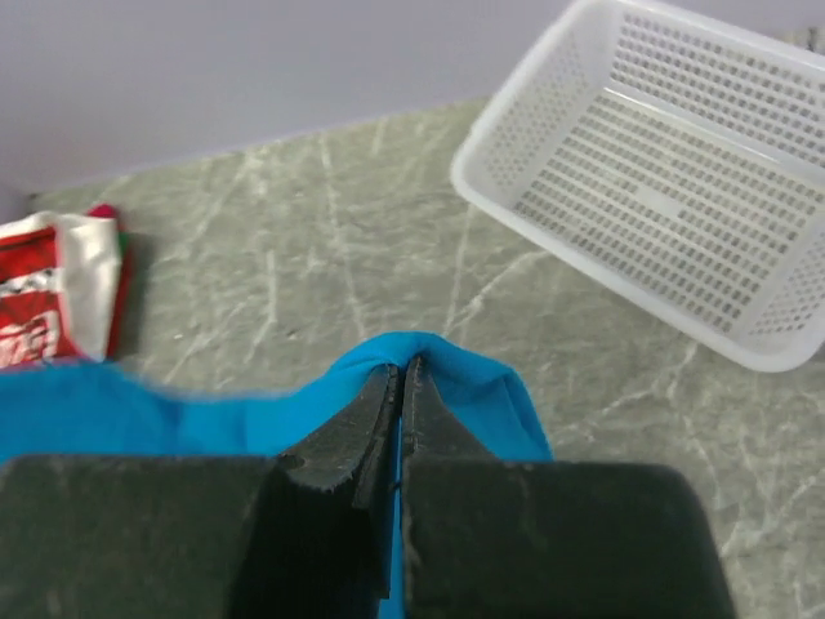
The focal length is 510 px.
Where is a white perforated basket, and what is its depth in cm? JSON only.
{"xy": [649, 147], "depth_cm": 55.5}
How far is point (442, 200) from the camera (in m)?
0.62
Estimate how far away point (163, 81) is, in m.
0.62
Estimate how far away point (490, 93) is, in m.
0.64
